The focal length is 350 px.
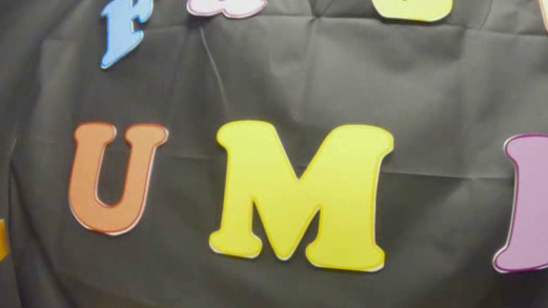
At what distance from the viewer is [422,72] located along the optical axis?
654 millimetres

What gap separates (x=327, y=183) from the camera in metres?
0.619

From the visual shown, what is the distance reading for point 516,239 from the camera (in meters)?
0.486

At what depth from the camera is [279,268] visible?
0.606m

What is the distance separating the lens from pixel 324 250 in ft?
1.938

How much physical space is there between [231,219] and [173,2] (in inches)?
27.58

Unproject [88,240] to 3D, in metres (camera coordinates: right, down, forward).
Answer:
(-0.460, 0.215, 0.700)

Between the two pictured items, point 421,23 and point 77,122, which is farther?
point 77,122

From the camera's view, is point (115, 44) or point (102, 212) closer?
point (102, 212)

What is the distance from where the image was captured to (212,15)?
803mm

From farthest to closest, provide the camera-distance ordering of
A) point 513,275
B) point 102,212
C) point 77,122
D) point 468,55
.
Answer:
point 77,122
point 102,212
point 468,55
point 513,275

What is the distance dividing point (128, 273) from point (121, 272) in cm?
2.2

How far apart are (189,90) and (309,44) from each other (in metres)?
0.294

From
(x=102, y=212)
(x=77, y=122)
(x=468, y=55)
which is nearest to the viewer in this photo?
(x=468, y=55)

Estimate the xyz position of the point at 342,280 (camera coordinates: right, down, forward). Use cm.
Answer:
(11.9, 26.4, 57.2)

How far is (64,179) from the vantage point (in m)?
0.756

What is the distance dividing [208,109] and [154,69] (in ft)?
0.719

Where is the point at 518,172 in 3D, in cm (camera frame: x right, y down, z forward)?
(45.4, 3.3, 51.3)

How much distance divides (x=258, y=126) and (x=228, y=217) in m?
0.212

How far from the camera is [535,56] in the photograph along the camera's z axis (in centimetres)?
59.2

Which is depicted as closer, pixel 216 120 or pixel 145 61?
pixel 216 120

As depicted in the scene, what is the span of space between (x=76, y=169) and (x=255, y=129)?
0.485 meters

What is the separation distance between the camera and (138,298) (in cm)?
64.7
